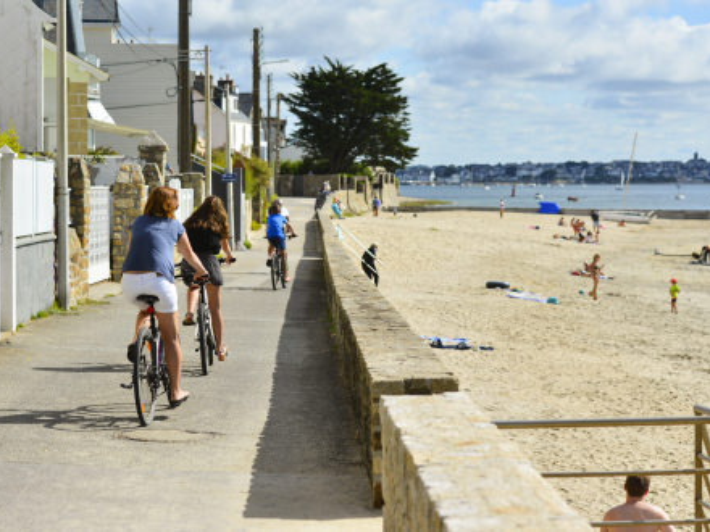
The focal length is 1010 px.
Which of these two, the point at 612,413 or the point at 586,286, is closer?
the point at 612,413

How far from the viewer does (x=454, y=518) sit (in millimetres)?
2910

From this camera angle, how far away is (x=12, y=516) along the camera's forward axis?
5487mm

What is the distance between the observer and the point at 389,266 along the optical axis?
37623 mm

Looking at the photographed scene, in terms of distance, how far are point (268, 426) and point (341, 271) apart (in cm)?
696

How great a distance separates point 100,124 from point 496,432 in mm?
32447

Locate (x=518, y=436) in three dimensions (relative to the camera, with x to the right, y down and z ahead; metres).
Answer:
(2.11, 2.19, 12.99)

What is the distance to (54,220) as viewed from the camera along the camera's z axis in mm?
14663

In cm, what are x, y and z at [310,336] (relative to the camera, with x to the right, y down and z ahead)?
(-58, 92, 1327)

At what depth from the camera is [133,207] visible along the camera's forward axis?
1985 cm

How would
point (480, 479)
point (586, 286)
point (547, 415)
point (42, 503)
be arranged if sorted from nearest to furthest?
point (480, 479)
point (42, 503)
point (547, 415)
point (586, 286)

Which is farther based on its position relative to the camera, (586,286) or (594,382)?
(586,286)

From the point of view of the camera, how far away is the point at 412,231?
173 ft

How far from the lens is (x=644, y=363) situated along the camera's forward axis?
2018cm

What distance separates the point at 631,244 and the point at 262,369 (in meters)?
62.2

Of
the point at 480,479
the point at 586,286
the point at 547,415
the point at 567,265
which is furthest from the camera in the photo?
the point at 567,265

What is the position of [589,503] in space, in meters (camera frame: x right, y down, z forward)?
(2.42, 2.45, 10.39)

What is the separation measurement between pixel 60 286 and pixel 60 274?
0.55ft

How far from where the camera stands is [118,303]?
1618cm

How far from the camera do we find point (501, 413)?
14.0 metres

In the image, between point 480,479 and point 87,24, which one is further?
point 87,24

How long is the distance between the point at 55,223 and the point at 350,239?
29.6 metres

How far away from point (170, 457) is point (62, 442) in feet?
2.83
